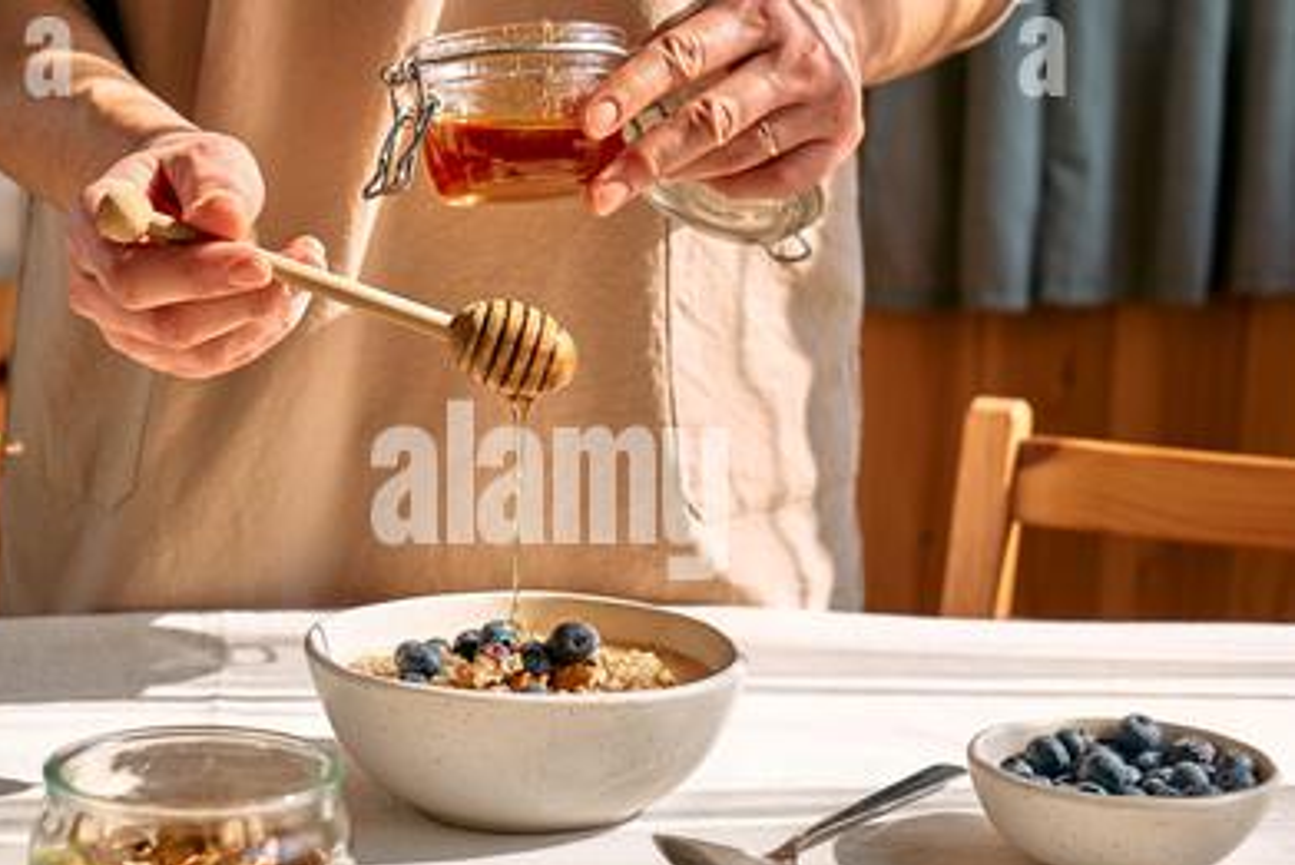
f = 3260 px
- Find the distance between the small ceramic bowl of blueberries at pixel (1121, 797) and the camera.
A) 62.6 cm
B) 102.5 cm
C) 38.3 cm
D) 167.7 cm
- B
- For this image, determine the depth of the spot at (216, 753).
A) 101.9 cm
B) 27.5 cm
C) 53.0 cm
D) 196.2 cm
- A
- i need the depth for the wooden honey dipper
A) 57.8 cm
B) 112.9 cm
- B
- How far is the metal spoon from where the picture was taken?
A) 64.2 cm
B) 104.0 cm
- B
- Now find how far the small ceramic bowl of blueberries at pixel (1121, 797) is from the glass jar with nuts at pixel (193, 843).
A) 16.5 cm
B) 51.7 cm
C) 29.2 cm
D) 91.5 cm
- C
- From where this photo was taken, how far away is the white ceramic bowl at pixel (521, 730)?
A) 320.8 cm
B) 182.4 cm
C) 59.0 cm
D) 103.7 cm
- D
